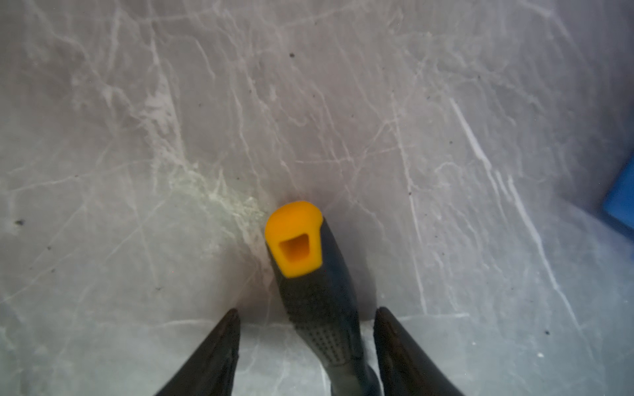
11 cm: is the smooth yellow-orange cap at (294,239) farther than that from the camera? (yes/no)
No.
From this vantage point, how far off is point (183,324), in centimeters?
I'd say 9.7 cm.
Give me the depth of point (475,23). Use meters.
0.086 m from the camera.
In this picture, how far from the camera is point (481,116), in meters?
Its depth is about 0.091 m.
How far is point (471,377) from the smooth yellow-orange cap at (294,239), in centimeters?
11.8 cm
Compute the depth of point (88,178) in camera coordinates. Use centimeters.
It's roughly 8.5 cm from the lens.
